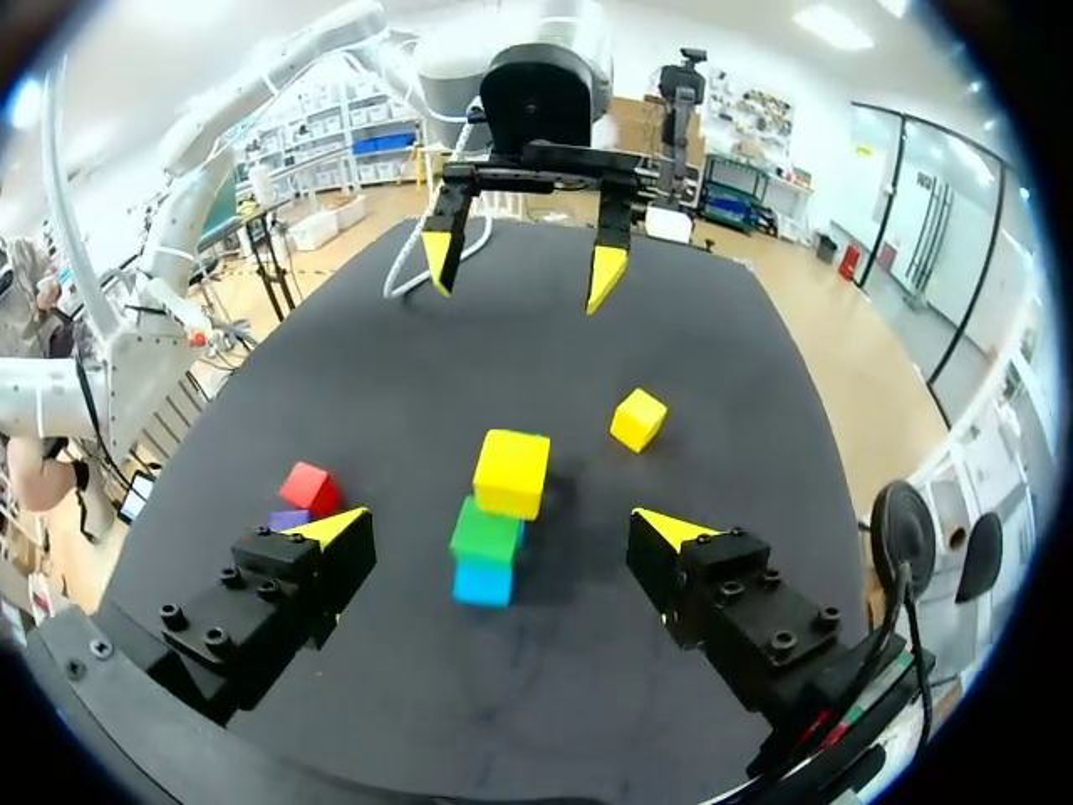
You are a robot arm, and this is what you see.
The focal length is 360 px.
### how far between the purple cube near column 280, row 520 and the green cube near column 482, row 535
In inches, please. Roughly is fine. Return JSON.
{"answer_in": 6}

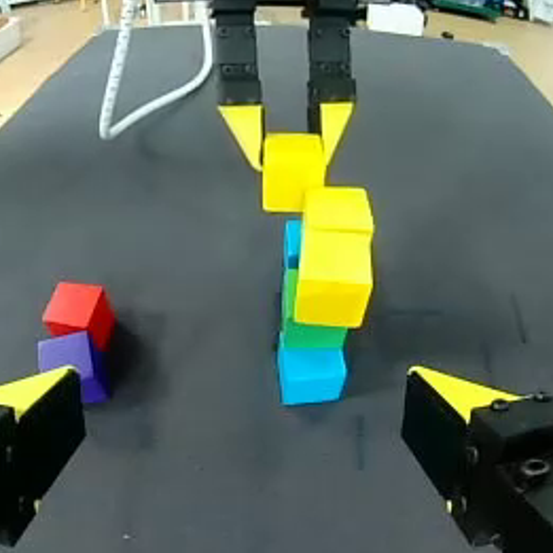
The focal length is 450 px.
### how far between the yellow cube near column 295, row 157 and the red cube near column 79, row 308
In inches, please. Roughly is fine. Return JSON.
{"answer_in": 6}

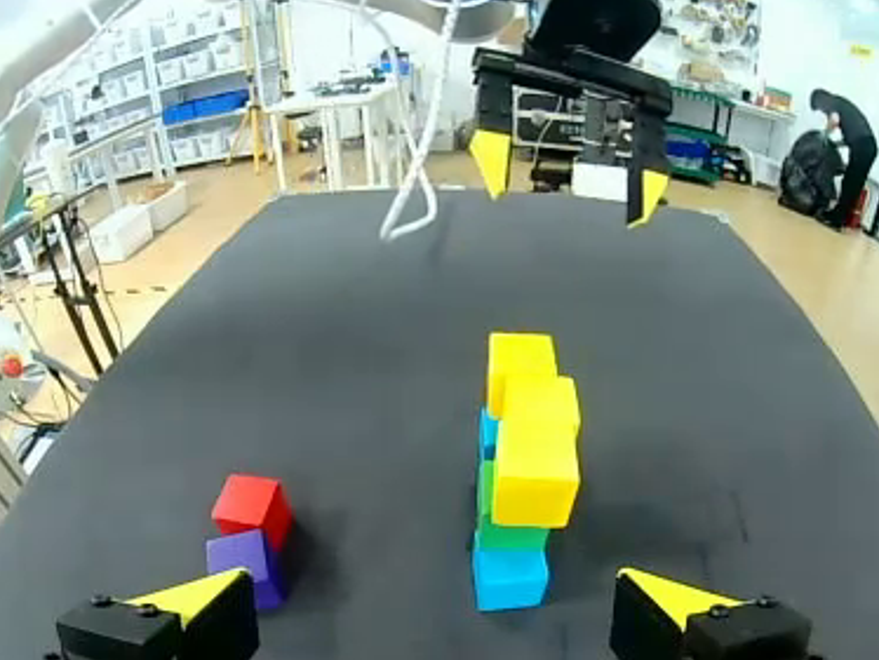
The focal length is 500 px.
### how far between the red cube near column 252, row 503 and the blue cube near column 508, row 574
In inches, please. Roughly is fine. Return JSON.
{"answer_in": 5}

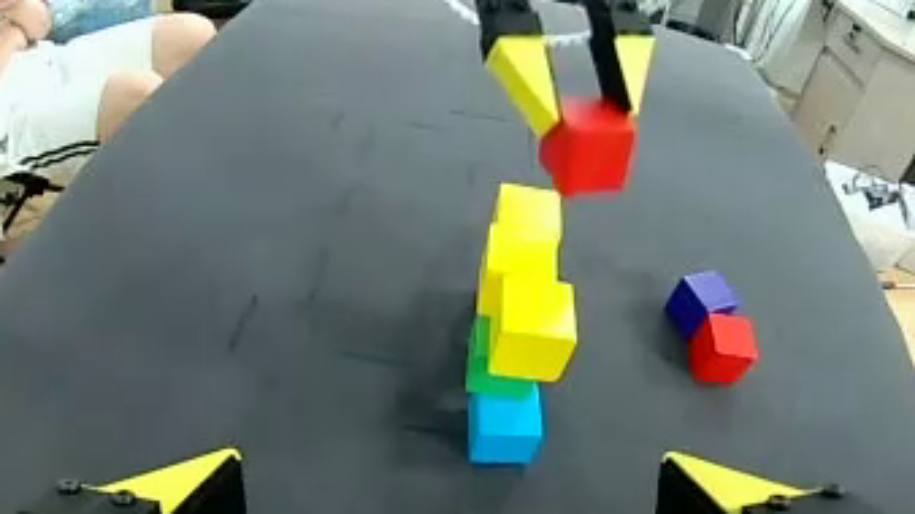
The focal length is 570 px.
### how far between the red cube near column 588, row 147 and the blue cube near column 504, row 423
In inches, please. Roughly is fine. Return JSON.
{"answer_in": 5}

